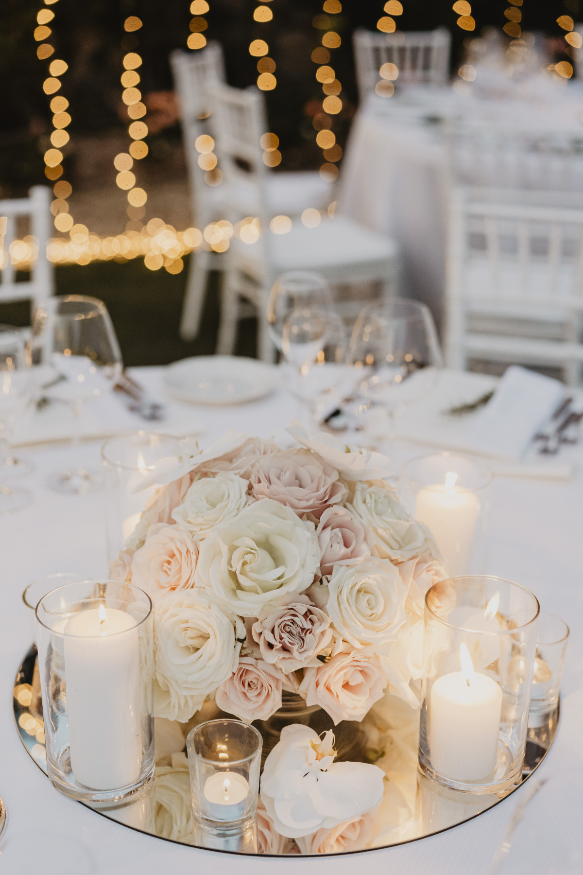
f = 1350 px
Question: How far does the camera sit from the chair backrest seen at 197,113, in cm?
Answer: The depth is 378.2 cm.

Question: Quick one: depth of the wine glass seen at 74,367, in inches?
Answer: 59.8 in or so.

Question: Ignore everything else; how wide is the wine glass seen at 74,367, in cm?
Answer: Looks like 9.6 cm.

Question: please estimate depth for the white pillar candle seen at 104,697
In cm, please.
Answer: It's 101.9 cm away.

